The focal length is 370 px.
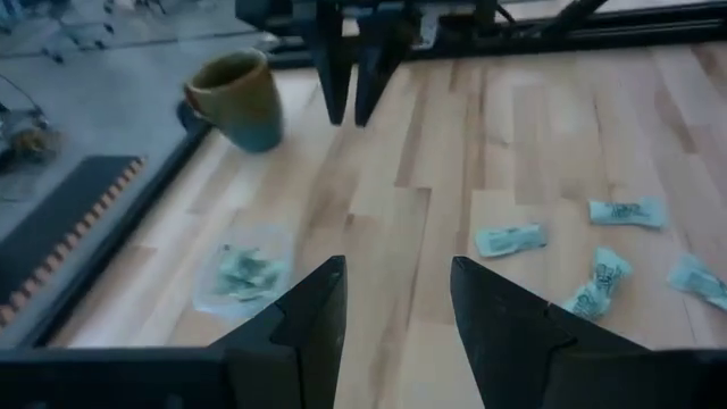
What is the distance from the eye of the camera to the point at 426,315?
317mm

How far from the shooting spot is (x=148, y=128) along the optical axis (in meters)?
2.419

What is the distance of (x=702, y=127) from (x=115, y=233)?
0.680m

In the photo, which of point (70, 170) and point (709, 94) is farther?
point (70, 170)

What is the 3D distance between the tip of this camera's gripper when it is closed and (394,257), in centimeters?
25.4

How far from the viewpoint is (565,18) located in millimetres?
515

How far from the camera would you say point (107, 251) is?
1.417 ft

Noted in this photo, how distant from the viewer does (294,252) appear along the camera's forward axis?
1.281 feet

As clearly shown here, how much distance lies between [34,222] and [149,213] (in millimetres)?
2098

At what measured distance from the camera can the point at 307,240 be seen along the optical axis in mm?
397

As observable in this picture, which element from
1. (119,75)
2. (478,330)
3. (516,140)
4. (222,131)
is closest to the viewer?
(478,330)

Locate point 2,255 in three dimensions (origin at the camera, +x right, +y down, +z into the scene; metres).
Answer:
(-1.817, 0.235, 1.820)

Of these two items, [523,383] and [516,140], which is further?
[516,140]

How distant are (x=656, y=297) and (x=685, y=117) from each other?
241 mm

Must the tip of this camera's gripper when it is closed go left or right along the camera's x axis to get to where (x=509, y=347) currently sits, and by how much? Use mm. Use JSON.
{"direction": "right", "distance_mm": 18}

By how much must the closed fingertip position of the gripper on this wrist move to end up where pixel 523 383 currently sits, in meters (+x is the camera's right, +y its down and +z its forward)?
(0.019, 0.013, -0.043)

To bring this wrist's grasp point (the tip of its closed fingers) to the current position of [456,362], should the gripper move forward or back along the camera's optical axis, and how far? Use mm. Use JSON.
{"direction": "forward", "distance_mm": 177}

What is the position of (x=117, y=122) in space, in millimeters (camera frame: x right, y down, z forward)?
(-1747, -602, 2555)

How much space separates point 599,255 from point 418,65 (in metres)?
0.398

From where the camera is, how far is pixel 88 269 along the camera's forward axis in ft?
1.361

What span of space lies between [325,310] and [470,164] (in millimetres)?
379

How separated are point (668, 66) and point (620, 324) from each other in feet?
1.240

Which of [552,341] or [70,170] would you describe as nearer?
[552,341]

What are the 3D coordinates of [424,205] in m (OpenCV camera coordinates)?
(0.062, -0.003, 0.397)

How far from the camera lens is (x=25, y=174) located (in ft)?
7.635

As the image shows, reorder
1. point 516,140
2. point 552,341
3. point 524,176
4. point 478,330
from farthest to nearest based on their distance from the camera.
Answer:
point 516,140 → point 524,176 → point 478,330 → point 552,341

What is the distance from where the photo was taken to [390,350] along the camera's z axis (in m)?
0.303
